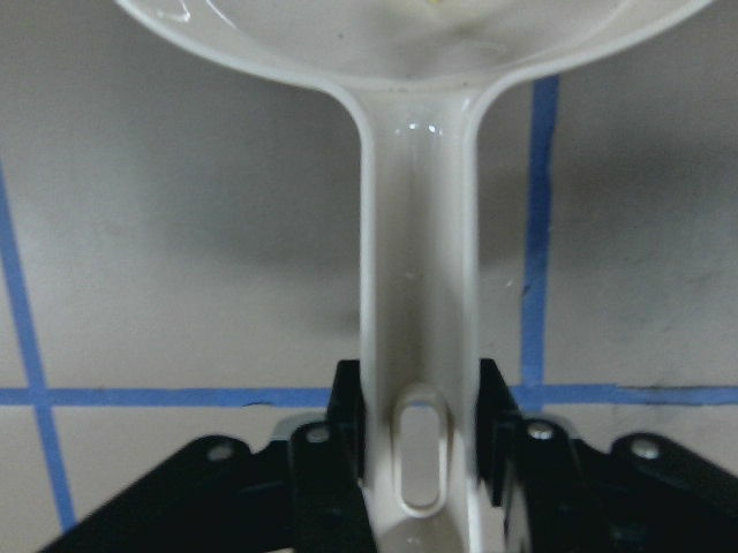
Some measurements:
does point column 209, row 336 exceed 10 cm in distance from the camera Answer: Yes
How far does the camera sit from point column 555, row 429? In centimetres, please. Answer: 11.0 cm, roughly.
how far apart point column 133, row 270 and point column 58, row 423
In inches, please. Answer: I'd say 3.6 in.
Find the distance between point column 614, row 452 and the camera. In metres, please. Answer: Around 0.104 m.
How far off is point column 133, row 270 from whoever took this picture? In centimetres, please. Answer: It's 24.4 cm away.
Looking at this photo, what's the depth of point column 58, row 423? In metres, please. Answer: Depth: 0.266 m.
